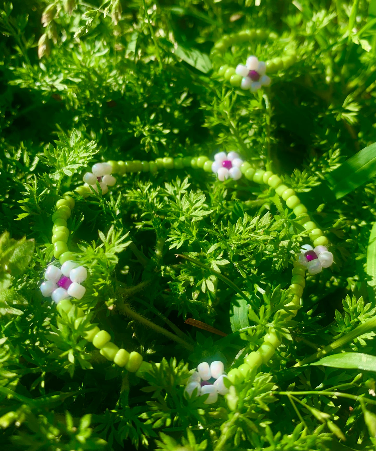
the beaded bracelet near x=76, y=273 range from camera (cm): 12.4
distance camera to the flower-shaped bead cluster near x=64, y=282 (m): 0.128
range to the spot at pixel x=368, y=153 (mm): 149
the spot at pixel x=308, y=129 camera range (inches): 6.7
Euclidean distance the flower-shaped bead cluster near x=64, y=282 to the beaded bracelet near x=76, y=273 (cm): 0.5
